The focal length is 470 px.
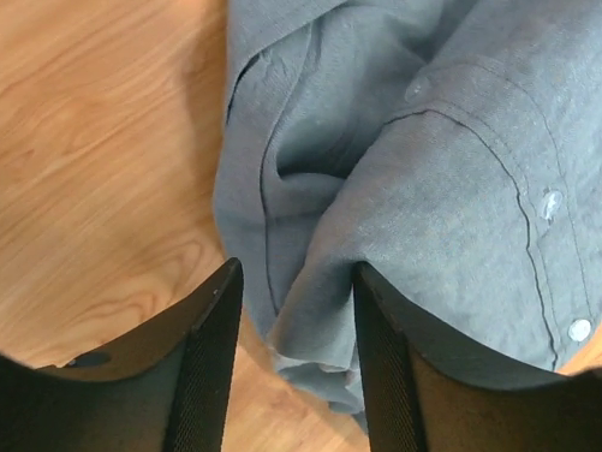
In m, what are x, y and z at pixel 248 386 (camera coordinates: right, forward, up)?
(-0.026, 0.232, -0.078)

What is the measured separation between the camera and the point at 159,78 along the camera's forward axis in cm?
18.1

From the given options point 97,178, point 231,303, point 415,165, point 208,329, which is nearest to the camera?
point 208,329

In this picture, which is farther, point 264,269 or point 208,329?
point 264,269

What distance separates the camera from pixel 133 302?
19.7cm

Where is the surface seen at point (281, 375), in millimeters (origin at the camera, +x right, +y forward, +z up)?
(-9, 217, -68)

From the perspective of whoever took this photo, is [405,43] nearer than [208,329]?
No

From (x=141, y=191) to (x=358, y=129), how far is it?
9.0 cm

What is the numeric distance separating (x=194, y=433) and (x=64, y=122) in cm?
13.0

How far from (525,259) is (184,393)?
0.152m

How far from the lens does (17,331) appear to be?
180mm

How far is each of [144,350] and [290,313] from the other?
0.079 meters

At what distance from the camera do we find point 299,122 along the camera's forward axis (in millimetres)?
167

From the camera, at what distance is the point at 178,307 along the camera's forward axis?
10.5 cm

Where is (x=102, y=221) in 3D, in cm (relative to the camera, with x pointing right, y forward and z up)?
(-7.8, 18.4, 0.2)

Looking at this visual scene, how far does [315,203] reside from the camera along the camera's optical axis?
17.7 cm

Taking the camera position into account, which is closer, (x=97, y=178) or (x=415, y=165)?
(x=415, y=165)

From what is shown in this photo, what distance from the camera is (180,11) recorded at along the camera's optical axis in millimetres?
179

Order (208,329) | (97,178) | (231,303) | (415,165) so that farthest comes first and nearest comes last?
(97,178)
(415,165)
(231,303)
(208,329)

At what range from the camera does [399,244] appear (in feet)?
0.486

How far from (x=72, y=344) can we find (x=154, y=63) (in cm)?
11.7

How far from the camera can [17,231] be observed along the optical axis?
0.172 m

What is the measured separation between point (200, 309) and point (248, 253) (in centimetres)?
8.2
